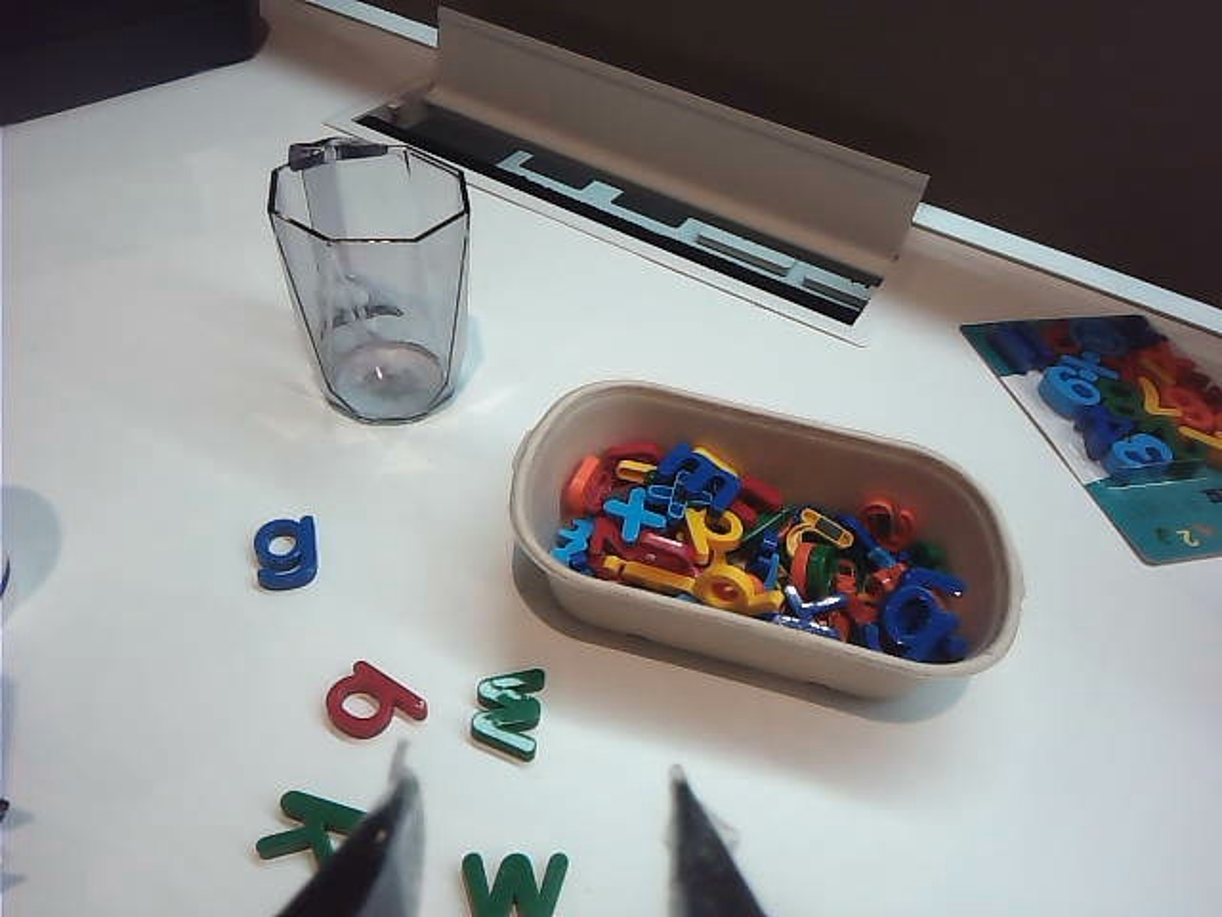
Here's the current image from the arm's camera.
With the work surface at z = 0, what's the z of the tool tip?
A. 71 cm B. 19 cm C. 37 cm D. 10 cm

B.

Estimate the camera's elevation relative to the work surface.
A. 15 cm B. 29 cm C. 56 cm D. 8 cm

B.

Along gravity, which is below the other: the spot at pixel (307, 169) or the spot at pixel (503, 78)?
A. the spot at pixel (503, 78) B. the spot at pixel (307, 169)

A.

